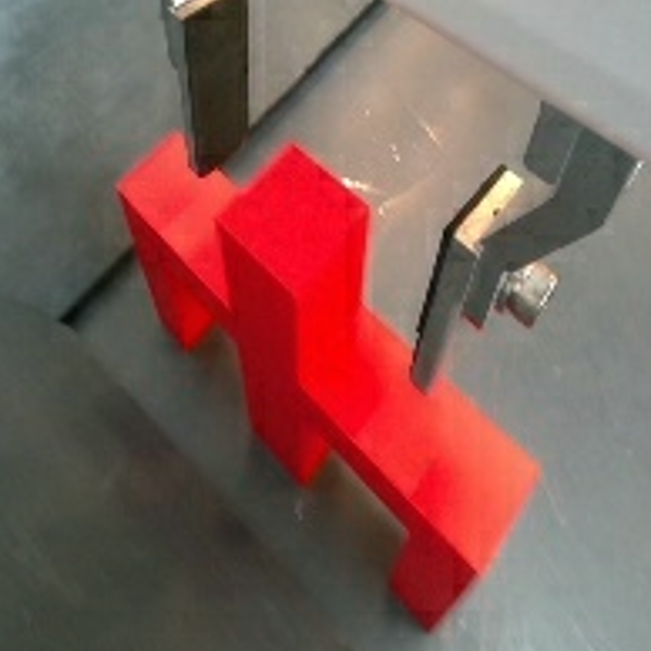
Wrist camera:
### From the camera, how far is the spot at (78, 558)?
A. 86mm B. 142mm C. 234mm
B

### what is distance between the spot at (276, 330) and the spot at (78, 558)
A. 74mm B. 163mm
A

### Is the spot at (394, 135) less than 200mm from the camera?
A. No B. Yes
A

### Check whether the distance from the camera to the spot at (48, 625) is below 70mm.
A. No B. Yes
A

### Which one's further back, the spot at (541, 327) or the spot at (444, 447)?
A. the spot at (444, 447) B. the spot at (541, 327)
B

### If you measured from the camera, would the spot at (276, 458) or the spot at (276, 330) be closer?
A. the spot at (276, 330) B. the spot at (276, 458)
A

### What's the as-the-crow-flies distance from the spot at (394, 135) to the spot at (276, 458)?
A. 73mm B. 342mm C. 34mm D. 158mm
D

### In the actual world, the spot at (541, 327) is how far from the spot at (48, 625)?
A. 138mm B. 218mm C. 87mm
B

